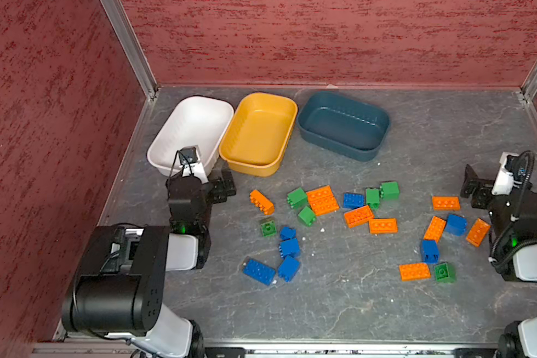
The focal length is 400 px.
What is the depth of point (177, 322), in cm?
62.9
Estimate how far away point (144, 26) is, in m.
1.106
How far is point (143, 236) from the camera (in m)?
0.509
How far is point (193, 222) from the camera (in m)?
0.738
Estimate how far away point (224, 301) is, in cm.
84.5
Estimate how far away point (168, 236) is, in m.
0.530
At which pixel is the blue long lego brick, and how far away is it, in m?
(255, 270), 0.868 m
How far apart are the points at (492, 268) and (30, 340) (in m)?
0.968
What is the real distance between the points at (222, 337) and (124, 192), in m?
0.467
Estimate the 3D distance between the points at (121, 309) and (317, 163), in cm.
66.2
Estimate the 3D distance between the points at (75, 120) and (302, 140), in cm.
54.9
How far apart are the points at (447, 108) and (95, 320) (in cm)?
101.9
